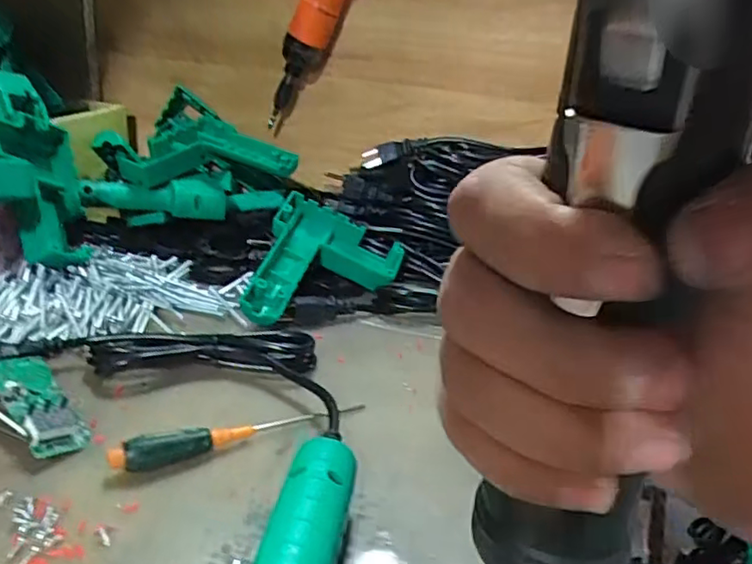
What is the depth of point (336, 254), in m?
0.512
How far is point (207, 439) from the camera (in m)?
0.351
